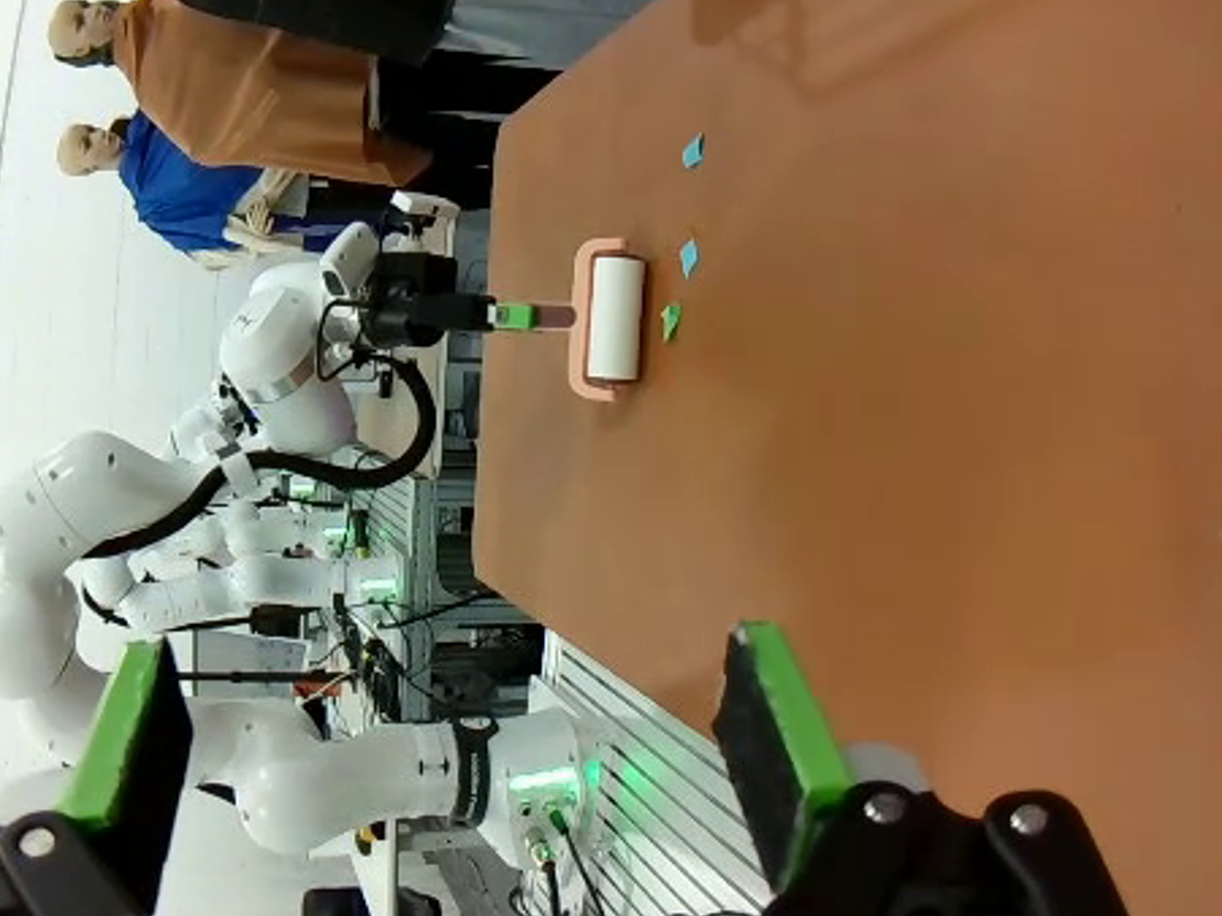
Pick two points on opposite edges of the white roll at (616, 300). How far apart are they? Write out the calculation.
True span ≈ 10.8 cm
Edges: (611, 381), (619, 256)
Span in pixels = √((619 − 611)² + (381 − 256)²) = 125 px
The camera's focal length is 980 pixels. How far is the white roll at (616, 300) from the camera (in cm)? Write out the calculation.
Distance = focal length × true span ÷ span in pixels = 980 × 10.8 ÷ 125 = 84.7 cm
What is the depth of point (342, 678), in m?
2.182
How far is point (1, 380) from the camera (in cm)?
318.9
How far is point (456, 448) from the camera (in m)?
1.970
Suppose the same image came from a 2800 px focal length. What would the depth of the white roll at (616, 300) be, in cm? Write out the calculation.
Distance = focal length × true span ÷ span in pixels = 2800 × 10.8 ÷ 125 = 241.9 cm
